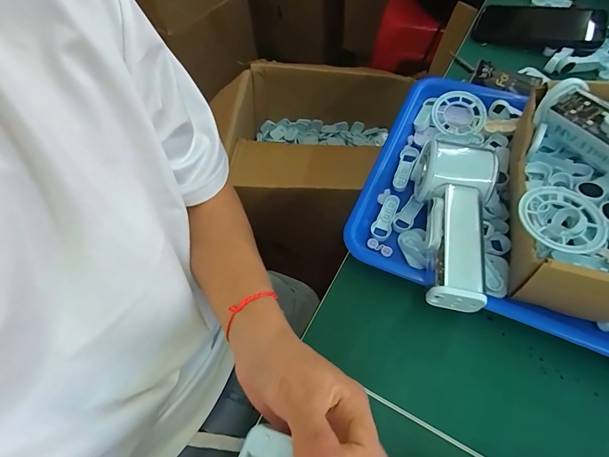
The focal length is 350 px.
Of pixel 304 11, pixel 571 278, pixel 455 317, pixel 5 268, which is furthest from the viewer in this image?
pixel 304 11

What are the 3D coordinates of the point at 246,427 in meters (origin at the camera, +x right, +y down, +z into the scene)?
(-0.055, 0.192, 0.334)

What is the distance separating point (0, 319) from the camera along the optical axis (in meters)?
0.174

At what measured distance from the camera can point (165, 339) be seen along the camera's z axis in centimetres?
26.3

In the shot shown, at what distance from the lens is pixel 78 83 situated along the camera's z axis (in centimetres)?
18.5

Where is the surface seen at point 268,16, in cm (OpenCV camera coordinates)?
(-15.0, -87.5, 143.4)

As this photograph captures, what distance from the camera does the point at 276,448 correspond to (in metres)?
0.187

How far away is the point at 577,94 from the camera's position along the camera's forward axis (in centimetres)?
27.6

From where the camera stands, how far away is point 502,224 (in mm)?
327

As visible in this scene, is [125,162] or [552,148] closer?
[125,162]

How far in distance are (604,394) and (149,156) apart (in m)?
0.375

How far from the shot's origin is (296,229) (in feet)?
1.864

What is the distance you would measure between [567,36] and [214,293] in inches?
20.10

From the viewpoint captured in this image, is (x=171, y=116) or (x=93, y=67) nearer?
(x=93, y=67)

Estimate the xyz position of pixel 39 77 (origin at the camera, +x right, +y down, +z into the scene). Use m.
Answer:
(-0.131, -0.074, 0.171)

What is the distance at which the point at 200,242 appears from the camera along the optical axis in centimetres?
30.2

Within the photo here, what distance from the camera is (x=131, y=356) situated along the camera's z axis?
238 mm

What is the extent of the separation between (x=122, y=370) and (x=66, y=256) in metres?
0.091

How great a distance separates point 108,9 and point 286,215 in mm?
400

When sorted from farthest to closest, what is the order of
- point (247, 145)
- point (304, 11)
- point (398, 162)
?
point (304, 11) → point (247, 145) → point (398, 162)

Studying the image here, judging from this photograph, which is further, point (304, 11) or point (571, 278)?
point (304, 11)

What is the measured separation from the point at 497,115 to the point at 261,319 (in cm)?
34.0

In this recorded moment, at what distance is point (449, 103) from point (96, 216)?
375mm
